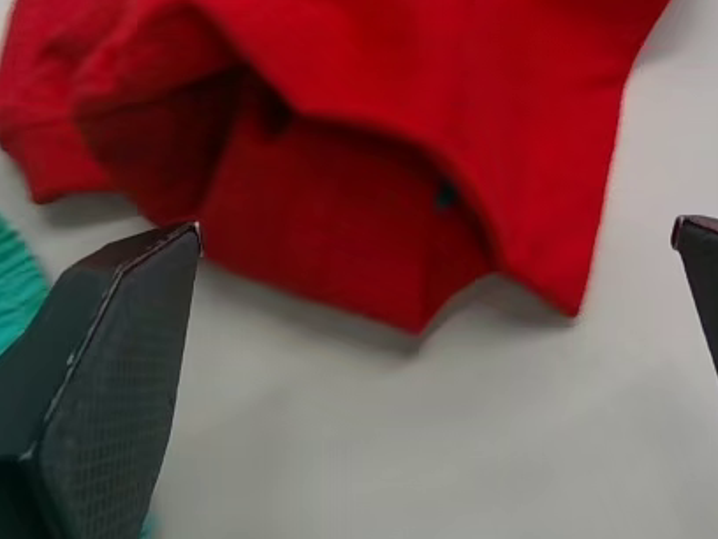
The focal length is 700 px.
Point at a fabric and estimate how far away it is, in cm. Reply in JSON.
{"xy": [333, 0], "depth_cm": 13.8}
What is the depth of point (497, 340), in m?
0.130
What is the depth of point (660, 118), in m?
0.148
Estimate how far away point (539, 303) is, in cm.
13.2
